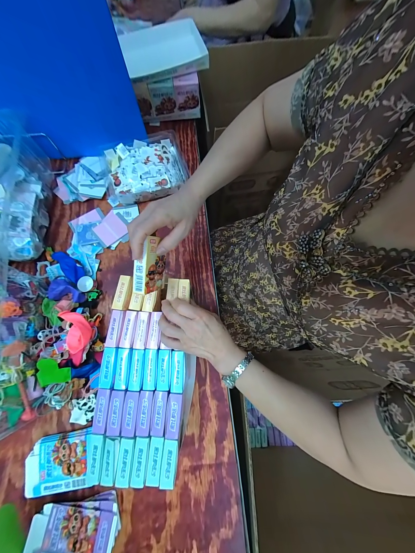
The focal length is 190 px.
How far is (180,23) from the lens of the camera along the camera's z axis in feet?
1.850

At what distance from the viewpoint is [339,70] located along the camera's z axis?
0.604ft

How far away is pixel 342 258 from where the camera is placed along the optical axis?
0.634 feet

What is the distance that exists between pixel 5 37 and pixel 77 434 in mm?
774

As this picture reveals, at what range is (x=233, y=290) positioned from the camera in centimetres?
49.9

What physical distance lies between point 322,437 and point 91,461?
344 millimetres

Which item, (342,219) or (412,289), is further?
(342,219)

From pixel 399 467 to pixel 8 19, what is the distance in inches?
34.53

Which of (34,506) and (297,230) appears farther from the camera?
(34,506)

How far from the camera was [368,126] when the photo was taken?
0.165 m

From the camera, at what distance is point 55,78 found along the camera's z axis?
0.457 m

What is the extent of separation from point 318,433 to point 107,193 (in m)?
0.659

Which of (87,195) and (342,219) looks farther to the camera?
(87,195)

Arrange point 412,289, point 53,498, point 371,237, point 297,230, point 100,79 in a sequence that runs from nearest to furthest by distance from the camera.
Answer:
point 412,289 < point 371,237 < point 297,230 < point 53,498 < point 100,79

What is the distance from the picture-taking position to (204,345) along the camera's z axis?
1.066 ft

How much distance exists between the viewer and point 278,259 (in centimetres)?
26.0

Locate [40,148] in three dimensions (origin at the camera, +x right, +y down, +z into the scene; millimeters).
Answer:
(-451, -345, 521)

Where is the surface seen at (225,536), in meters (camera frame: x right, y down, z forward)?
(0.034, 0.481, 0.356)

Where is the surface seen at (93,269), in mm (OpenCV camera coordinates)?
(-283, -17, 480)

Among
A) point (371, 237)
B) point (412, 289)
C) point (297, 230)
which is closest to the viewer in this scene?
point (412, 289)

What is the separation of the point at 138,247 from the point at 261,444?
0.898 m

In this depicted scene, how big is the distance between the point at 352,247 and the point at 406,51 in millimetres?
146

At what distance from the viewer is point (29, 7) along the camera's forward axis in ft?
1.077
